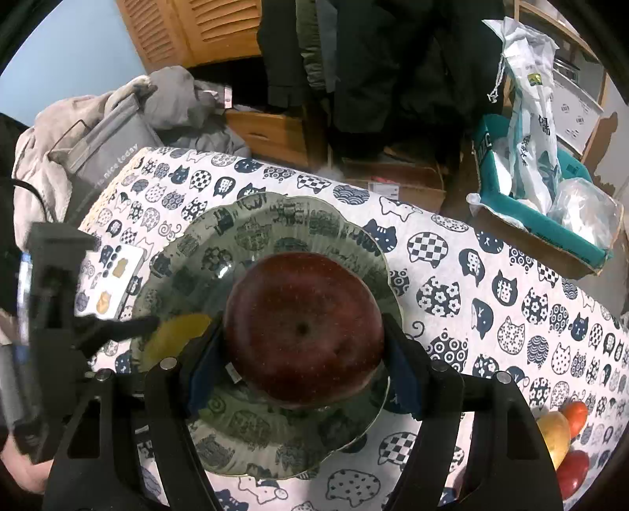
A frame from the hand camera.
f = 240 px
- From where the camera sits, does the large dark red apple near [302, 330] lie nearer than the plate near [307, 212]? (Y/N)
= Y
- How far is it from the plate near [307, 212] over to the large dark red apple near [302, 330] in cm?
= 18.7
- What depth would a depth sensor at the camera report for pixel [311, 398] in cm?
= 8.0
